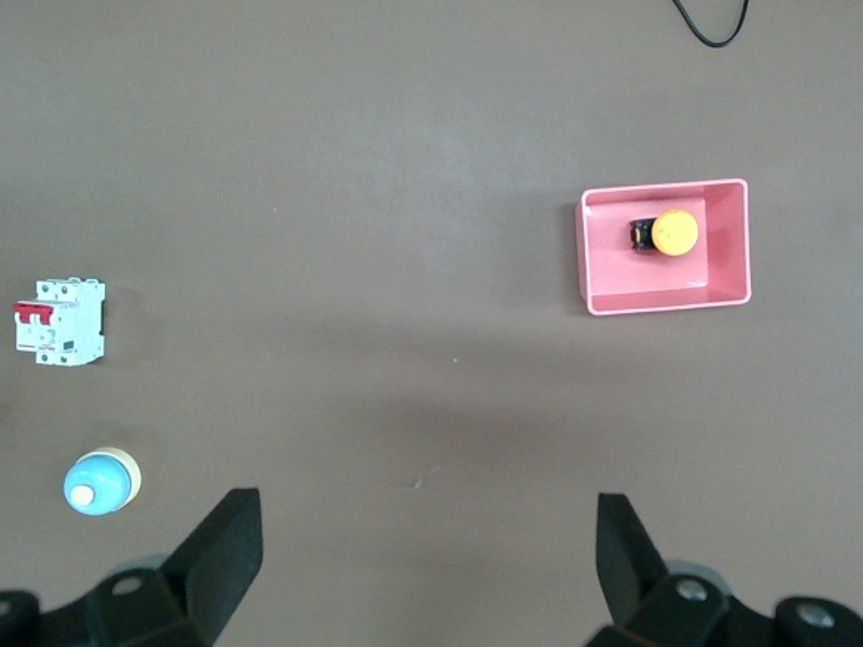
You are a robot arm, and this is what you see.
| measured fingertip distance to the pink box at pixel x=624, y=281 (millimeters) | 438 |
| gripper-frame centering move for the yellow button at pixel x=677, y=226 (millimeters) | right: 186, up: 83 |
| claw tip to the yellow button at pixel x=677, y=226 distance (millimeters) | 384 |
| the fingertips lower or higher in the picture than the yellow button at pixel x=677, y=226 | lower |
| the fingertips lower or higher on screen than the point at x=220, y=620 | higher |
